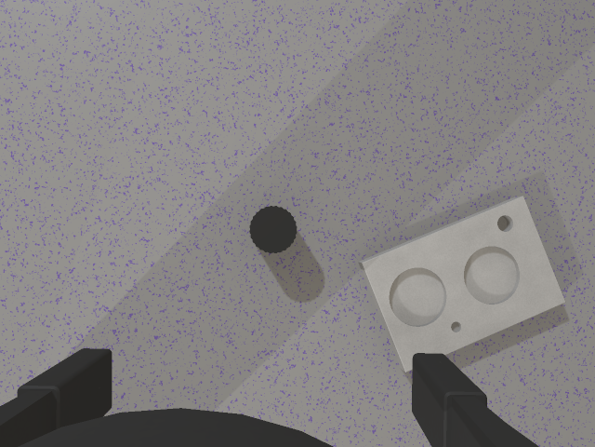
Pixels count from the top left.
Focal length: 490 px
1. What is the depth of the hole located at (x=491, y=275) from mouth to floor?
0.004 metres
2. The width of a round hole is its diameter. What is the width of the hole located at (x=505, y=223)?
0.010 metres
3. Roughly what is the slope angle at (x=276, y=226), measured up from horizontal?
0 degrees
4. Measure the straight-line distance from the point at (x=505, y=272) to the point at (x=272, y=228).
0.142 metres
